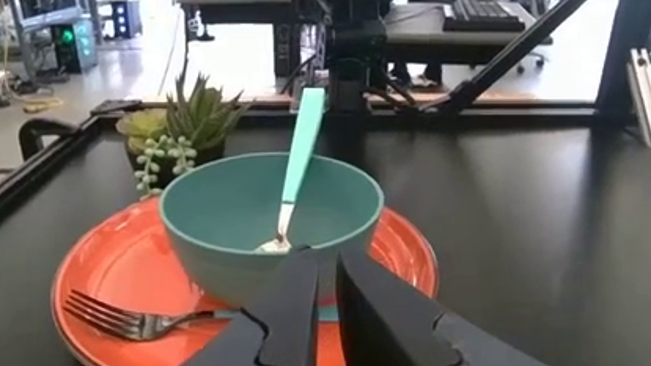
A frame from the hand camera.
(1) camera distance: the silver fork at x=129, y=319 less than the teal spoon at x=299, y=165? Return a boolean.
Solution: true
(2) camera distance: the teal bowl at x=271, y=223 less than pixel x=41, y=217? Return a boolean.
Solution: true
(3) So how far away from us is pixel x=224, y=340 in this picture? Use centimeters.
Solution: 6.4 cm
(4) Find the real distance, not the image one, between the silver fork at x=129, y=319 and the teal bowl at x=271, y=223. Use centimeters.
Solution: 13.7 cm
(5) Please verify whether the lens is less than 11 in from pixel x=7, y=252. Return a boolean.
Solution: false
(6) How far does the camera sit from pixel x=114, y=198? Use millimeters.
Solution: 515 mm
